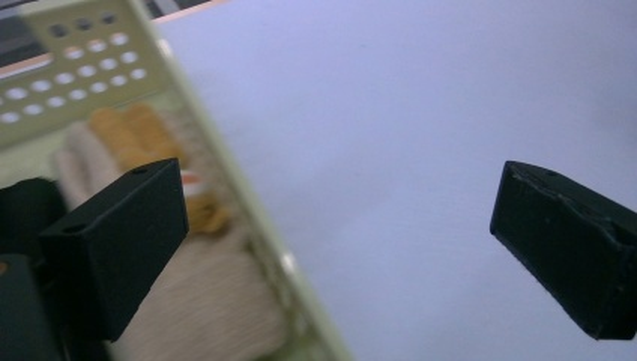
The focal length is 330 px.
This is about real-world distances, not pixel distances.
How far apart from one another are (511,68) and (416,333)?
0.269 m

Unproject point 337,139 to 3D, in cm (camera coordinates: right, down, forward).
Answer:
(1.5, -3.3, 26.2)

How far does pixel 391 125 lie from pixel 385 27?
0.129 m

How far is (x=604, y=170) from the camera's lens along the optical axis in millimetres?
263

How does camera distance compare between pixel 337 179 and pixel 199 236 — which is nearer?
pixel 199 236

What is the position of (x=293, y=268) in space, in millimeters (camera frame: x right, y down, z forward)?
(-10, 36, 133)

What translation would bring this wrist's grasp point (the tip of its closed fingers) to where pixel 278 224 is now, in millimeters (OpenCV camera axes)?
(-37, 28, 112)

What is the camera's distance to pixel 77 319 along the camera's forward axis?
0.203ft

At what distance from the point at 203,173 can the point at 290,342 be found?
0.113 meters

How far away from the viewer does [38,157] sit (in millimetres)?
232

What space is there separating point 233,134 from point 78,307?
206 mm

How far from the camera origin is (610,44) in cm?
34.6

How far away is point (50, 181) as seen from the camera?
20.9cm

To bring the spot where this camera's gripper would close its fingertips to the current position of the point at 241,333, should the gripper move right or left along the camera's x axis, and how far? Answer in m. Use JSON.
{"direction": "left", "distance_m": 0.054}

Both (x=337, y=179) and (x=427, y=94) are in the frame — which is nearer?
(x=337, y=179)

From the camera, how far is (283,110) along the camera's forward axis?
27.3 cm

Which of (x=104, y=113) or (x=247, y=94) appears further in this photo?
(x=247, y=94)

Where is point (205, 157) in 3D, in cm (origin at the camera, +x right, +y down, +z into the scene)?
(-7.1, -1.5, 20.4)

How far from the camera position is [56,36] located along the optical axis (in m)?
0.209

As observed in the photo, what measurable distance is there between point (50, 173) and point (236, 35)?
0.640 feet

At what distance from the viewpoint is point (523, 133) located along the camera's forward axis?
0.277 m

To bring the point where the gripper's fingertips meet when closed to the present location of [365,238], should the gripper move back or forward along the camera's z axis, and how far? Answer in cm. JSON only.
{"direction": "forward", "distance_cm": 11.1}

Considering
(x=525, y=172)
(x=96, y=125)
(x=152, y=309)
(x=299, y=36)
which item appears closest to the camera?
(x=525, y=172)

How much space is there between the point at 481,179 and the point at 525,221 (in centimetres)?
18.7

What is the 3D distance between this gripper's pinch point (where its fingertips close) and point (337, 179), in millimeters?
132

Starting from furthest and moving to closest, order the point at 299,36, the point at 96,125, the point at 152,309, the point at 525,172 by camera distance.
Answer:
1. the point at 299,36
2. the point at 96,125
3. the point at 152,309
4. the point at 525,172

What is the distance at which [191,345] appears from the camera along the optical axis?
18.0 cm
